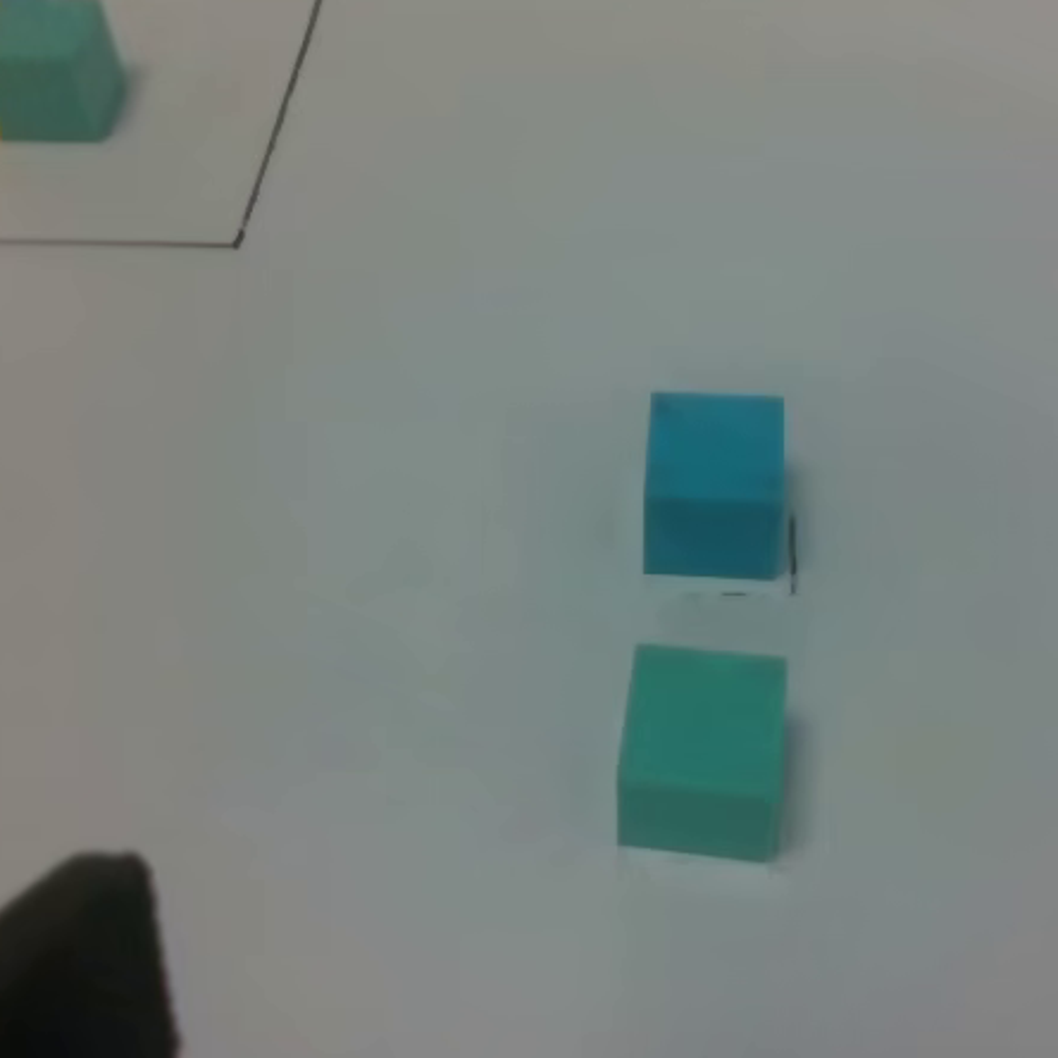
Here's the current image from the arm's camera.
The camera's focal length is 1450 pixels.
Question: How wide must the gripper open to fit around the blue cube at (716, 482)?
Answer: 4 cm

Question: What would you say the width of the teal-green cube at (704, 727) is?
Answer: 4 cm

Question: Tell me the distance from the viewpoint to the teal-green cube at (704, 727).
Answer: 37 cm

